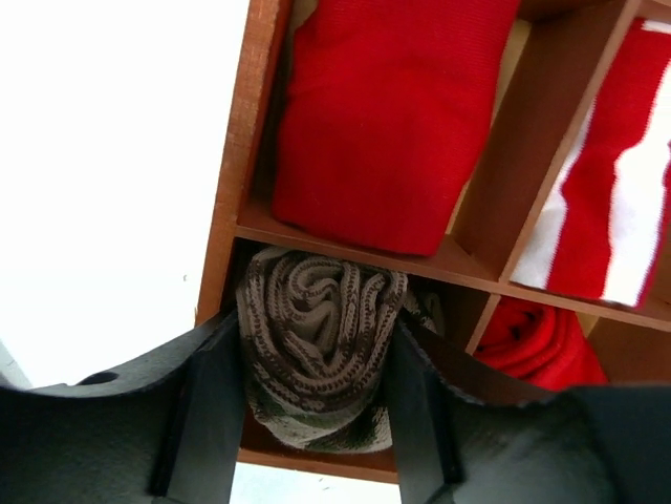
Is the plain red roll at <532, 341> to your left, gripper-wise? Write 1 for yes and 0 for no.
0
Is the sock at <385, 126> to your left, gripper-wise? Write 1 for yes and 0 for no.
0
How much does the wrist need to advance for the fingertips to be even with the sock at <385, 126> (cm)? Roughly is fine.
2
